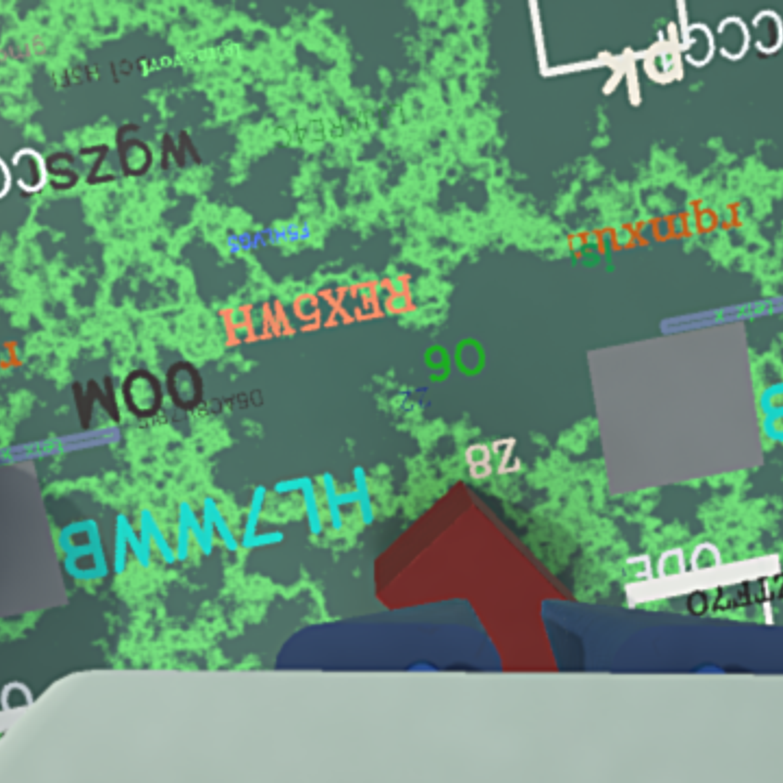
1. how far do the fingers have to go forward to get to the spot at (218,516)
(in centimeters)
Approximately 14.1 centimeters.
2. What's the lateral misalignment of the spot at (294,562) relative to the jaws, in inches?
Roughly 2.2 inches to the left.
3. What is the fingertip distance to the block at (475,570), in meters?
0.112 meters, roughly.
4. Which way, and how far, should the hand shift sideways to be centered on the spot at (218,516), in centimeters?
8.3 centimeters to the left.
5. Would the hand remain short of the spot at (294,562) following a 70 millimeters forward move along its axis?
yes
